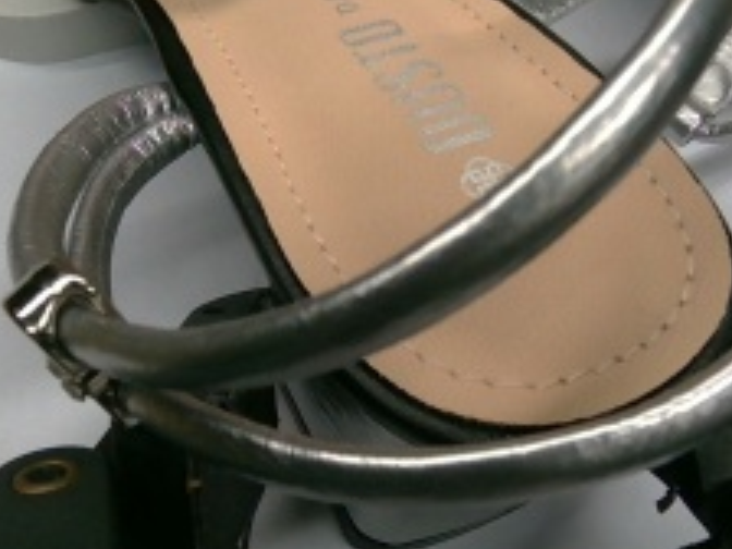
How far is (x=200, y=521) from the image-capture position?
0.214 ft

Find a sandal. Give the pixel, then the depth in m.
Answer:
[432, 165], 0.079 m

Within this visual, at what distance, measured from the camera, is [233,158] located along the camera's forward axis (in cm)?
8.3

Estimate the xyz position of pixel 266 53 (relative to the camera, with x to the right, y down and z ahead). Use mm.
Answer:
(-12, -28, 91)

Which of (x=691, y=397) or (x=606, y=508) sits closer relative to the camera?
(x=691, y=397)

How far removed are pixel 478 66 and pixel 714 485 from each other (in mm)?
54

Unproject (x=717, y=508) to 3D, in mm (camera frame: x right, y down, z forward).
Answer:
(35, 23, 67)

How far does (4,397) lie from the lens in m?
0.121

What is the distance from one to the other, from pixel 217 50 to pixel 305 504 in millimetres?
69

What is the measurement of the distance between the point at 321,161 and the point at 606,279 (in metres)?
0.034

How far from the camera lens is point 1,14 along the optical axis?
0.158m

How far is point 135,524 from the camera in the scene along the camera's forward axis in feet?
0.217

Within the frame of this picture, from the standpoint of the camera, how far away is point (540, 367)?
0.227ft

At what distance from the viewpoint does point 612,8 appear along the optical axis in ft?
0.626

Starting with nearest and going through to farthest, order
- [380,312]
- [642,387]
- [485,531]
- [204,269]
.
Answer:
[380,312] < [642,387] < [485,531] < [204,269]

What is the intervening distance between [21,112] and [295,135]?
10.1cm

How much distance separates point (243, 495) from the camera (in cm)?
7.5

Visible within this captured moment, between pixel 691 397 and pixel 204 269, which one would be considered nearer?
pixel 691 397
